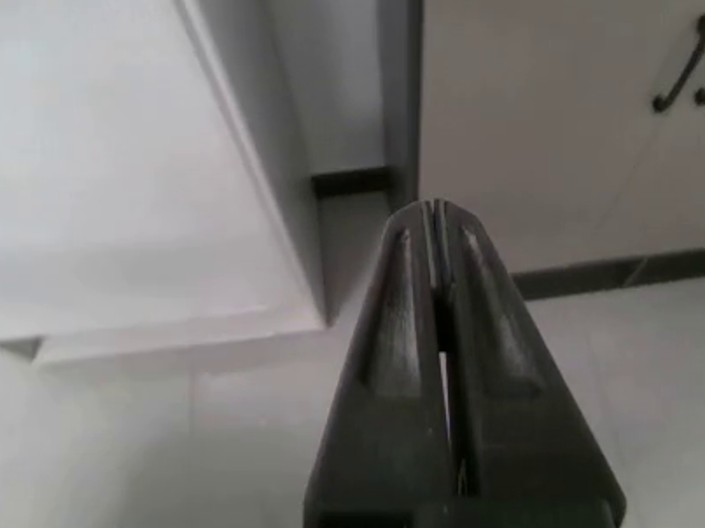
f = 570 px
Q: what is distance between the point at column 270, row 464 and the point at column 321, row 368
Measure in cm. Just the number.
A: 19.5
Q: I want to know how far the point at column 203, row 277 is from the point at column 16, row 172. Measure in cm. Just the number.
A: 32.3
Q: What's the straight distance from the point at column 172, row 236 over to the point at column 233, row 521? Measure in cm. Just the number.
A: 56.3
Q: Please tell me the depth of the point at column 293, row 56 as seen from the camera. Measure in cm. Just the number.
A: 93.4
Q: Checking: how far is the point at column 16, row 172 from my camera right now? Measure in cm. Just the number.
A: 61.9
Q: depth of the point at column 321, row 368 relative to the point at column 172, row 236, how much more
Measure in cm. Just the number.
A: 34.3
Q: Which is more close to camera, the point at column 203, row 277 or the point at column 233, row 521?
A: point at column 203, row 277
